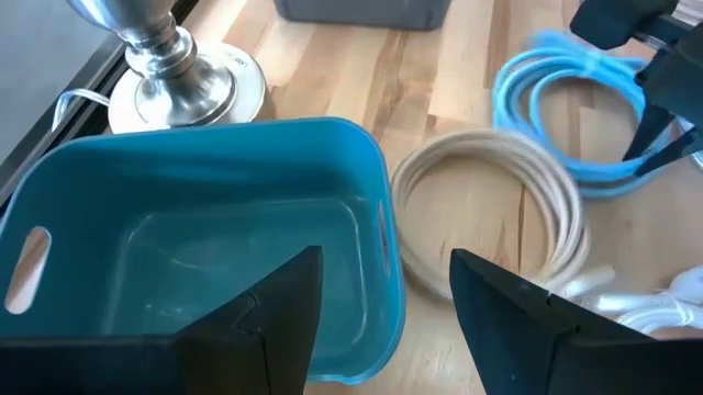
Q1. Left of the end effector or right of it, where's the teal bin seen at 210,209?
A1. Left, no doubt.

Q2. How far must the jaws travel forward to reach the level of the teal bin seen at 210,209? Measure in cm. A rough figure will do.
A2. About 16 centimeters along the axis.

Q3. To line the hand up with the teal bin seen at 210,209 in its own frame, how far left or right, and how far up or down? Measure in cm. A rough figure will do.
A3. Move 12 centimeters to the left and 4 centimeters down.

